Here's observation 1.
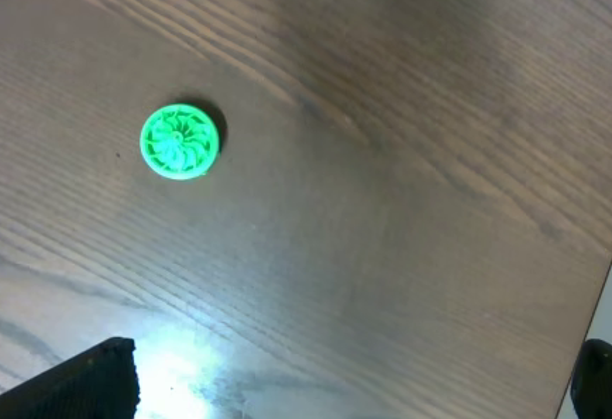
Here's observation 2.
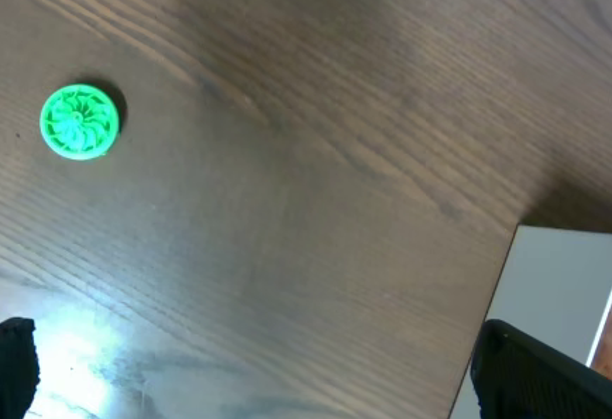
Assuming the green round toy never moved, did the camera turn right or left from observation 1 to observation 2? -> right
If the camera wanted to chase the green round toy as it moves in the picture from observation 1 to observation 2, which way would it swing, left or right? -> left
